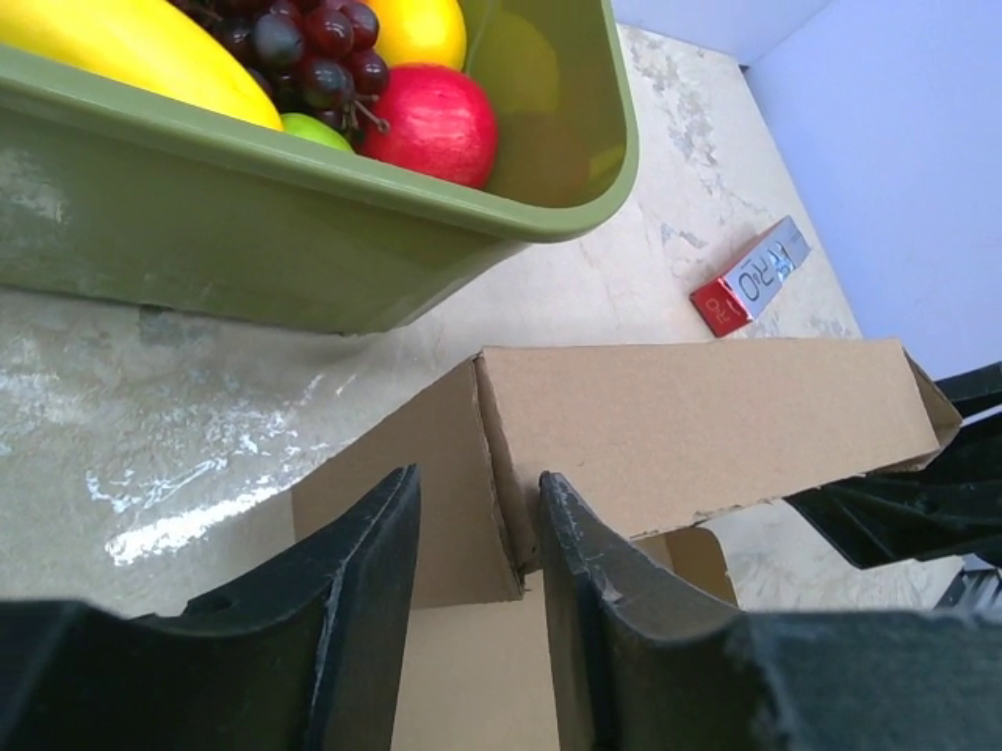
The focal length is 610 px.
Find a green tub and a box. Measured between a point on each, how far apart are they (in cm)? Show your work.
Green tub: pixel (141, 196), depth ≈ 18.3 cm
Box: pixel (674, 434), depth ≈ 18.8 cm
Gap across the image ≈ 17.8 cm
Depth gap = 18.8 − 18.3 = 0.5 cm
Distance = √(gap across the image² + depth gap²) = √(17.8² + 0.5²) = 17.8 cm
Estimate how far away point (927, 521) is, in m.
0.304
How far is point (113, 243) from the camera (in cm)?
21.1
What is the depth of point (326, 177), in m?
0.171
